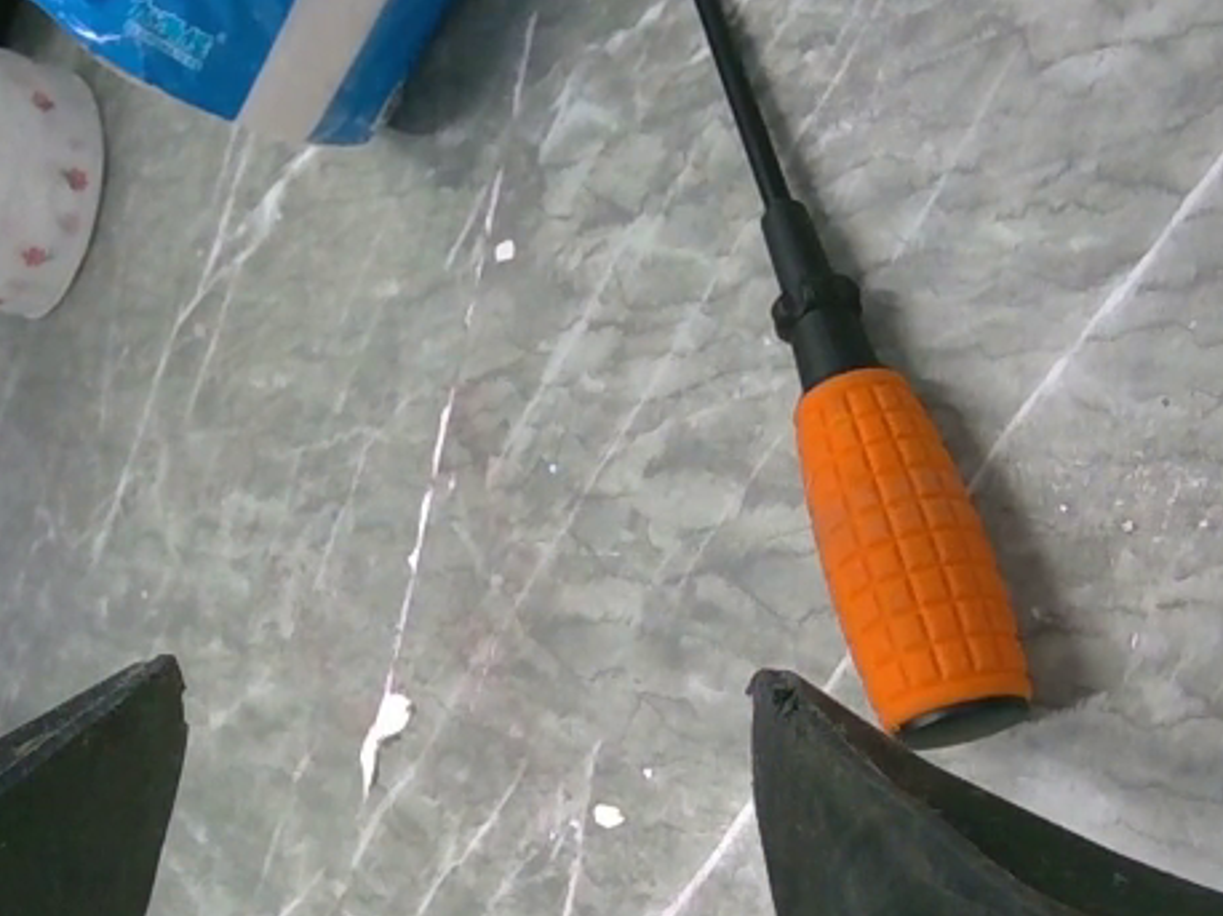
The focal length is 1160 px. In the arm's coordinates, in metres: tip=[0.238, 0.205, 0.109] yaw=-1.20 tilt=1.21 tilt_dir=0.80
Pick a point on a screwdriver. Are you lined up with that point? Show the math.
Screwdriver: pixel (919, 594)
Where the gripper would land, going straight down: (870, 695)
Error right in the image ≈ 0.024 m
Error up in the image ≈ 0.015 m
Image right, in the arm's axes = (cos(yaw), sin(yaw)) = (cos(-1.20), sin(-1.20)) = (0.362, -0.932)
Image up, in the arm's axes = (-sin(yaw), cos(yaw)) = (0.932, 0.362)
Move = error right × image right + error up × image up = 0.024 × (0.362, -0.932) + 0.015 × (0.932, 0.362) = (0.023, -0.017) m
Target = tip + move = (0.238, 0.205) + (0.023, -0.017) = (0.261, 0.188) m
Length of the move = √(0.023² + (-0.017)²) = 0.029 m
Lined up (within 0.02 m)? 0.029 ≥ 0.02, so no
